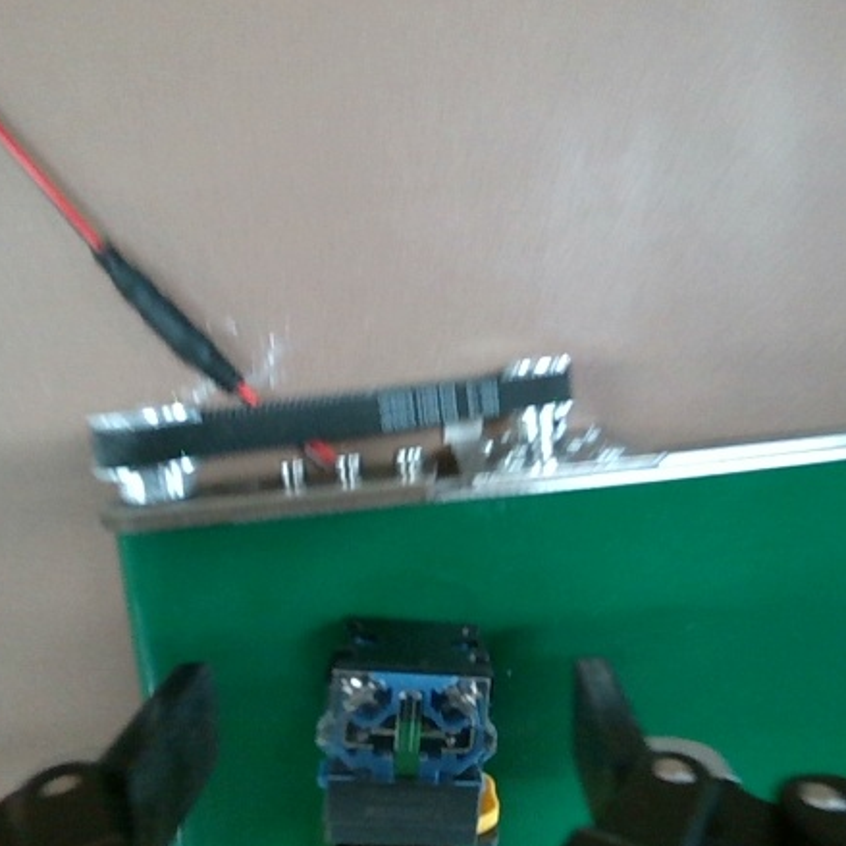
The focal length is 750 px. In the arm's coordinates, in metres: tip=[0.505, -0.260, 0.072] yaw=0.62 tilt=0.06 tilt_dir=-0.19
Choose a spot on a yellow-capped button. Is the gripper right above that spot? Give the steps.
Yellow-capped button: pixel (407, 725)
Spot straight below the gripper: (394, 687)
Gap right in the picture ≈ 0.003 m
Gap up in the picture ≈ -0.006 m
Picture right, in the arm's axes = (cos(yaw), sin(yaw)) = (cos(0.62), sin(0.62)) = (0.814, 0.581)
Picture up, in the arm's axes = (-sin(yaw), cos(yaw)) = (-0.581, 0.814)
Move = gap right × picture right + gap up × picture up = 0.003 × (0.814, 0.581) + (-0.006) × (-0.581, 0.814) = (0.006, -0.003) m
Goal = tip + move = (0.505, -0.260) + (0.006, -0.003) = (0.511, -0.263) m
Length of the move = √(0.006² + (-0.003)²) = 0.007 m
Lined up (within 0.02 m)? 0.007 < 0.02, so yes
